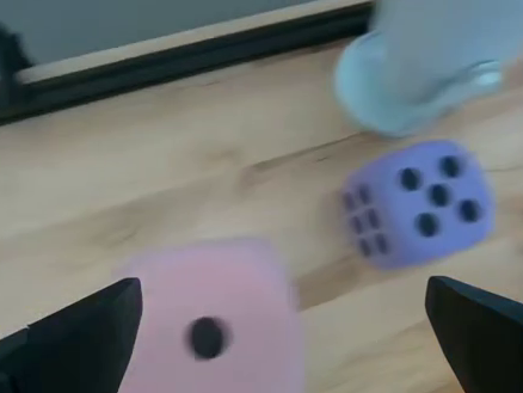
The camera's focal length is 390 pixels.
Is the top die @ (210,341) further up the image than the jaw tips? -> No.
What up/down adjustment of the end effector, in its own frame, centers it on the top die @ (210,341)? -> Nudge it 1.7 inches down.
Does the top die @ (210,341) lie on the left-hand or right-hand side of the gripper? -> Left, I think.
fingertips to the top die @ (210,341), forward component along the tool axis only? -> The top die @ (210,341): 1.3 inches.
